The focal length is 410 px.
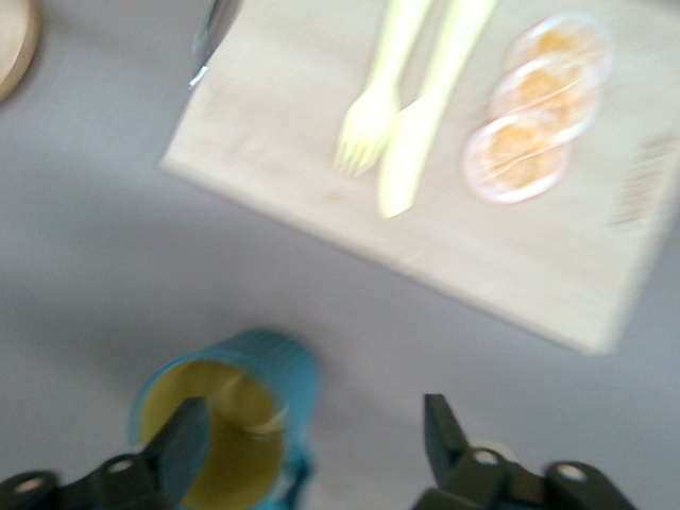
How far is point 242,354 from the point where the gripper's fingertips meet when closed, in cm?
7.1

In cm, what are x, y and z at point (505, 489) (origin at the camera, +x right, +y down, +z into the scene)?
(3.9, 5.5, 9.7)

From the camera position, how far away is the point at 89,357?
305mm

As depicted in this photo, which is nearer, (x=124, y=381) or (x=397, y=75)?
(x=397, y=75)

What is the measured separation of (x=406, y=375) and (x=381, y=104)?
191 mm

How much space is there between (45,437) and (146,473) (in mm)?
277

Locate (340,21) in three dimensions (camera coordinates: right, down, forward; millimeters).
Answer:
(-2, -164, 285)

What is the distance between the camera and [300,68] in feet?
0.943

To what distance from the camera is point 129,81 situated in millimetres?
304

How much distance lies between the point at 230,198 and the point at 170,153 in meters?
0.057

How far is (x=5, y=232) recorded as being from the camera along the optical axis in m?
0.309

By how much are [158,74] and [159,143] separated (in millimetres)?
51

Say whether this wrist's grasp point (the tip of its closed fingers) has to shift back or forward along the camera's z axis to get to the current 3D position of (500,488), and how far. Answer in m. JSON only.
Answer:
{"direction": "back", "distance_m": 0.068}

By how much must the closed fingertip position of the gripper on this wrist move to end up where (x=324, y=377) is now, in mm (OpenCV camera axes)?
(-2, 27, 130)

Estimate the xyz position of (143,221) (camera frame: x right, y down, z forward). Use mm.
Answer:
(-148, -26, 304)

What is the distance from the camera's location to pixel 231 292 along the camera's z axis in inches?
11.82

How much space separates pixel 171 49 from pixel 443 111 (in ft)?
0.672

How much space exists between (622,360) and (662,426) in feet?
0.174

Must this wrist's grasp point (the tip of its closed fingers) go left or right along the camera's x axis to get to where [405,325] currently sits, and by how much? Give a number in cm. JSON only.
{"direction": "right", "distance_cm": 5.5}

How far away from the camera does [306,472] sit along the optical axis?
0.289 metres

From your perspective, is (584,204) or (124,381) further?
(124,381)

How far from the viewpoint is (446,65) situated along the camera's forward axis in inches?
11.06

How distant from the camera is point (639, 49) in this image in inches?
11.11

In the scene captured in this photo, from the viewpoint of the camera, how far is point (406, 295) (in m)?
0.293
